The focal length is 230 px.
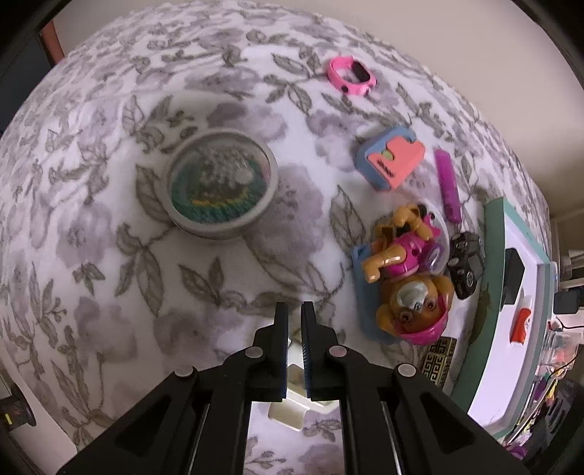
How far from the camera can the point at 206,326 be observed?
0.427 ft

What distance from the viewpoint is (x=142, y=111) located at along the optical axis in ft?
0.469

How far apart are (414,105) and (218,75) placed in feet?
0.743

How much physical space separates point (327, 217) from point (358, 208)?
27mm

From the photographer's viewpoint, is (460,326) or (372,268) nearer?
(372,268)

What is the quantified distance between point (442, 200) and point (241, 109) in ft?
0.668

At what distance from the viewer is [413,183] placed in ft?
0.576

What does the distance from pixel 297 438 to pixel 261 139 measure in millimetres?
230

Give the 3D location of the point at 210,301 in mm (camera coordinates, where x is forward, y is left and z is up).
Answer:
(133, 51, -32)

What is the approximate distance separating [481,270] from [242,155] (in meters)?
0.196

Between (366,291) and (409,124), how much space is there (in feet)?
0.621

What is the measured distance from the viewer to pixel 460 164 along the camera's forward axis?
0.195 meters

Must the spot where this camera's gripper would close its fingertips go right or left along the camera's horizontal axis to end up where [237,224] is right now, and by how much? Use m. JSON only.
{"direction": "left", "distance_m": 0.027}

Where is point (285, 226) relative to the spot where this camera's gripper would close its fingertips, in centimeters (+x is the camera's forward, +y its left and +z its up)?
(1.9, 0.3, 5.1)

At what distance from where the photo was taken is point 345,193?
0.161 meters

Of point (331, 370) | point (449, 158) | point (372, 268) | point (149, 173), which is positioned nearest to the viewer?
point (331, 370)

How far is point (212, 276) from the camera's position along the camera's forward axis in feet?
0.446

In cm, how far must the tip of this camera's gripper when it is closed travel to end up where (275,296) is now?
1.5

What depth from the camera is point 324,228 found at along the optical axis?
0.154 metres

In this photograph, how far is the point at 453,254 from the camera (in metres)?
0.148

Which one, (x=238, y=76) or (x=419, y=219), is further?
(x=238, y=76)

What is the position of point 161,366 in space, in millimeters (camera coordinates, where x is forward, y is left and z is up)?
(119, 88, -77)

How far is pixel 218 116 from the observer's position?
0.156 m

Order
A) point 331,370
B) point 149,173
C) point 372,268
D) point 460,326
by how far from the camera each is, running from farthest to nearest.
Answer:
point 460,326 > point 149,173 > point 372,268 > point 331,370

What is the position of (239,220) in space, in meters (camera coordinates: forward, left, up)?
(0.113, 0.027, 0.016)

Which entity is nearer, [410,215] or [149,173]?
[410,215]

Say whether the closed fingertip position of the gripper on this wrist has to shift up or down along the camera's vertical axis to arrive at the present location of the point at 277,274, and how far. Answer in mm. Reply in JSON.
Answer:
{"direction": "up", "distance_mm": 20}
